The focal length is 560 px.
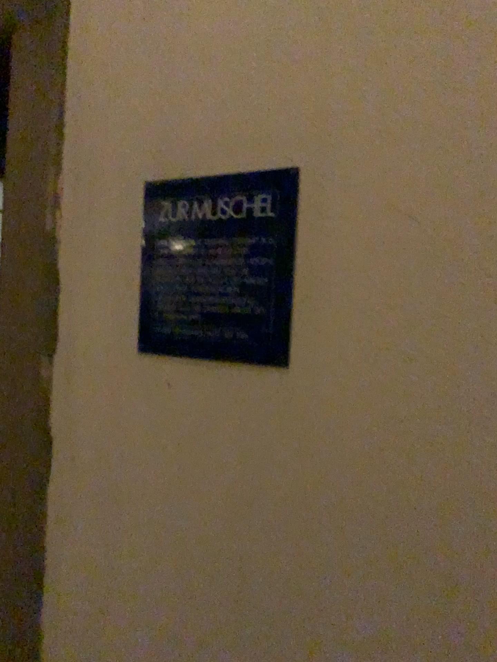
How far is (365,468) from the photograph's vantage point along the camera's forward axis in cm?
72

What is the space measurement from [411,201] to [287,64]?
10.8 inches

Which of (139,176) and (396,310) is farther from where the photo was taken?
(139,176)

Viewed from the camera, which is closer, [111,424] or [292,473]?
[292,473]

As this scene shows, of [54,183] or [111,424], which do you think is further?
[54,183]

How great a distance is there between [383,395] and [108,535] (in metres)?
0.54

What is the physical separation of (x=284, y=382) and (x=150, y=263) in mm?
304

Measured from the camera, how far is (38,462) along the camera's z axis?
105 cm

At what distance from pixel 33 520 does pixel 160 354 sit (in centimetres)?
48

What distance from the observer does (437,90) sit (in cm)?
68

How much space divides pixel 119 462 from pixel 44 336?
281 millimetres

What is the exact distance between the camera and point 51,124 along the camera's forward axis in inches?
41.8

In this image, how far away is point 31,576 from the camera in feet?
3.53

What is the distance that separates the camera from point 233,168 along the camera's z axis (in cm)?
82

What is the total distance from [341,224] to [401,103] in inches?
6.5

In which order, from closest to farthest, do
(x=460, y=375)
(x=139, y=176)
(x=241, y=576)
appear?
1. (x=460, y=375)
2. (x=241, y=576)
3. (x=139, y=176)

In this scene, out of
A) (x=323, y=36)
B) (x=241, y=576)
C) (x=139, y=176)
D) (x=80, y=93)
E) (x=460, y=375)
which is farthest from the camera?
(x=80, y=93)

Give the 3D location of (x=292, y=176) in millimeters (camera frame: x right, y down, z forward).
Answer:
(63, -206, 776)

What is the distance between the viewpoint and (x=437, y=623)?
0.67 metres

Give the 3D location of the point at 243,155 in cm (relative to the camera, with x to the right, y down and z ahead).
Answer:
(-1, -25, 82)

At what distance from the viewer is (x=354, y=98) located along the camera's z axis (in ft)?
2.40

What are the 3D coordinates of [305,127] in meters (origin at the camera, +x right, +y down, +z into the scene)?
(0.08, -0.27, 0.77)

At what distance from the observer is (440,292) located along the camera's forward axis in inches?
26.6
